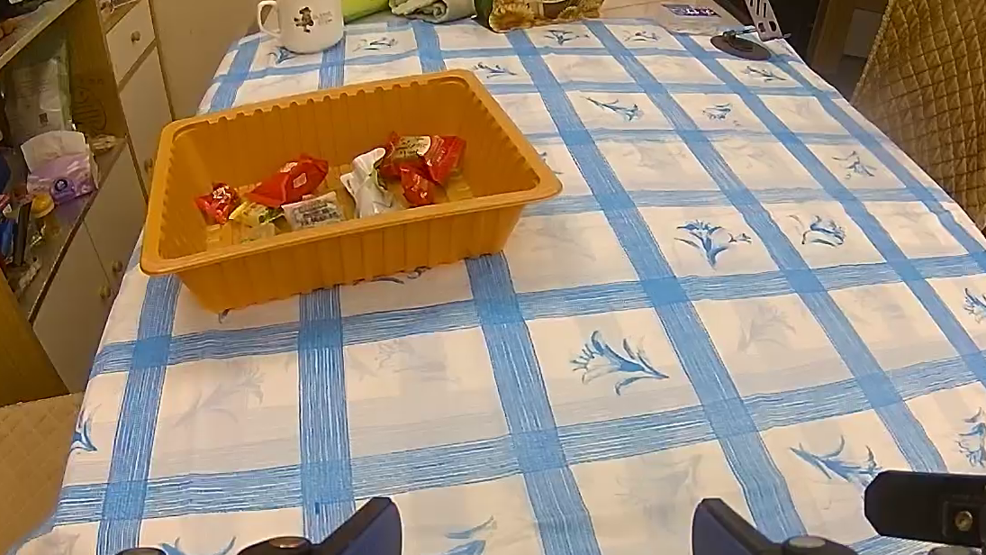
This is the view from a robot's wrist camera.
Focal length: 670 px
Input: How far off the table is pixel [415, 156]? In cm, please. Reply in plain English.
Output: Pixel [415, 156] is 2.8 cm above the table.
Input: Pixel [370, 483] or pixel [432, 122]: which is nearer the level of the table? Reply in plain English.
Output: The one that's lower is pixel [370, 483].
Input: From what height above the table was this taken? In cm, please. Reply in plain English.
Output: The lens's height over the table is 30.7 cm.
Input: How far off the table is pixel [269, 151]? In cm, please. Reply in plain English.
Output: Relative to the table, the height of pixel [269, 151] is 2.6 cm.
